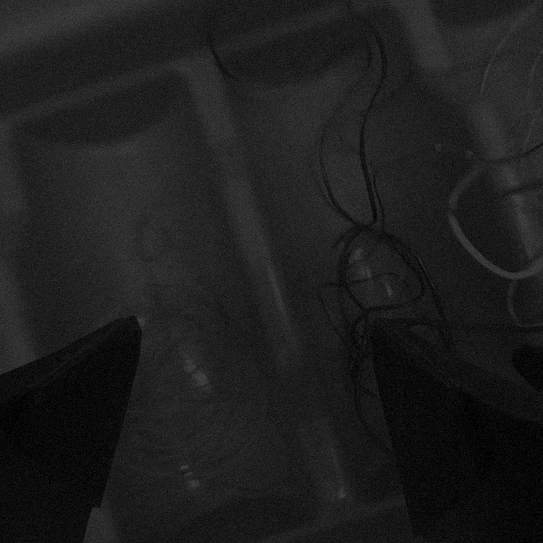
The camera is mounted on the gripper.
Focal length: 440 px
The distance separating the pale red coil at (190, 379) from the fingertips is 0.133 meters.
